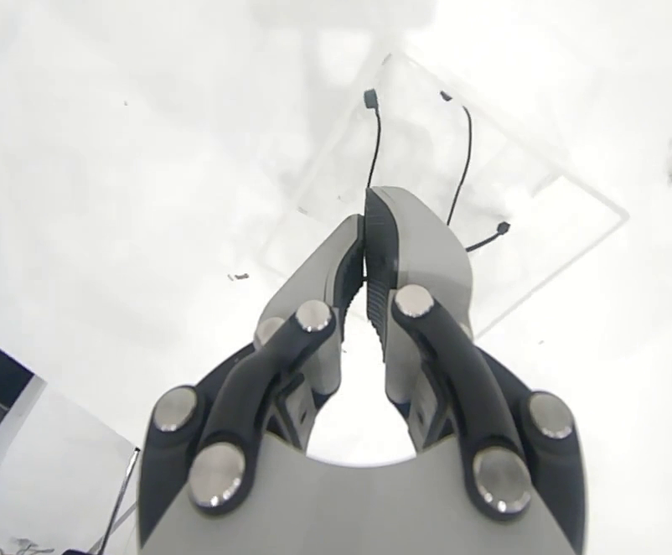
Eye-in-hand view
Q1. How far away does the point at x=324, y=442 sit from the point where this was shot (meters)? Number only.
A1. 0.301

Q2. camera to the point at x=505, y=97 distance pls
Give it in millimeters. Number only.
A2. 126

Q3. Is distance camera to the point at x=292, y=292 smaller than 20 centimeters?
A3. yes

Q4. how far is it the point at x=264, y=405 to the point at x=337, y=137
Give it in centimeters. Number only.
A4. 11.0

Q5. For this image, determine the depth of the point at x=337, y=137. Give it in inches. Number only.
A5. 5.8

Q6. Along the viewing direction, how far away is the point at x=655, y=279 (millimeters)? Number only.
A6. 164

